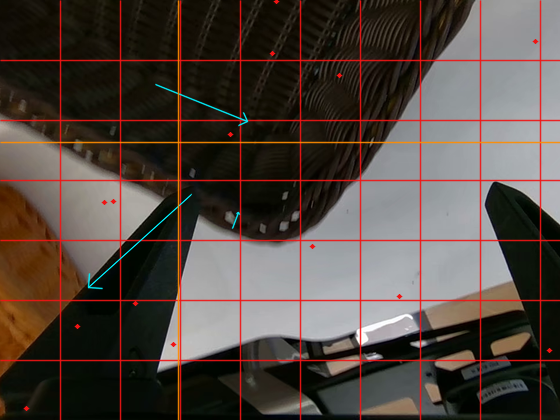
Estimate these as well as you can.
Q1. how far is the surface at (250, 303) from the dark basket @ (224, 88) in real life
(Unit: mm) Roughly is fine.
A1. 182

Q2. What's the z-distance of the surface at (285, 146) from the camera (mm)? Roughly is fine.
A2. 233

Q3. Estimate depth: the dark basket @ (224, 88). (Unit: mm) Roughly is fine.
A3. 243

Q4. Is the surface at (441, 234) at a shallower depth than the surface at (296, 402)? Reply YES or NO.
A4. YES

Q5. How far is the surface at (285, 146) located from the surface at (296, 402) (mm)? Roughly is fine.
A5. 240

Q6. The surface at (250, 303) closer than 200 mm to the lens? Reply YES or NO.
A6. NO

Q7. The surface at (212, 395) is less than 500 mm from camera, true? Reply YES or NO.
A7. YES

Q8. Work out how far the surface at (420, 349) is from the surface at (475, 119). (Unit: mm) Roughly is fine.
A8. 200

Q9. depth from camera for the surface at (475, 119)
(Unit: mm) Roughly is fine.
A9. 262

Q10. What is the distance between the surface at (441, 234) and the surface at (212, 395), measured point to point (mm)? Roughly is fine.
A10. 253

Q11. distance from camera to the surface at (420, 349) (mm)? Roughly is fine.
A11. 324

